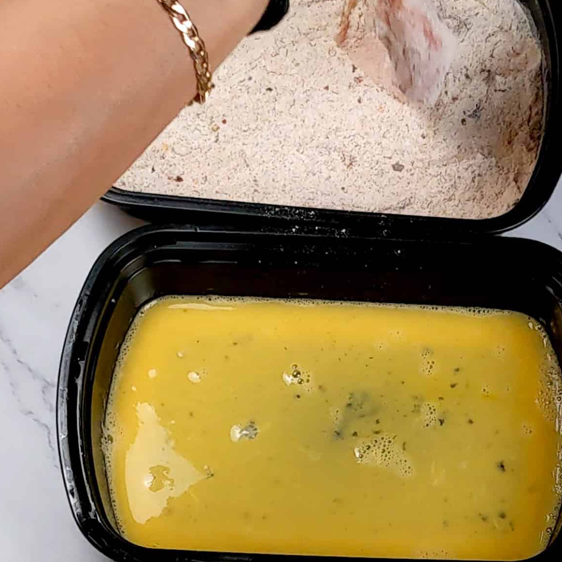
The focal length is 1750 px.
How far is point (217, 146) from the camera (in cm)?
73.6
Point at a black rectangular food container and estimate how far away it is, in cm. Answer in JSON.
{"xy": [334, 279], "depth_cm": 71.7}
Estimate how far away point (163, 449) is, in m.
0.697
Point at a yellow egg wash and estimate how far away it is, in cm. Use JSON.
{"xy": [335, 429], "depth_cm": 70.6}
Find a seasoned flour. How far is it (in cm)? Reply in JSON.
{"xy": [362, 116], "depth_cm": 74.3}
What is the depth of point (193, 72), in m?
0.548
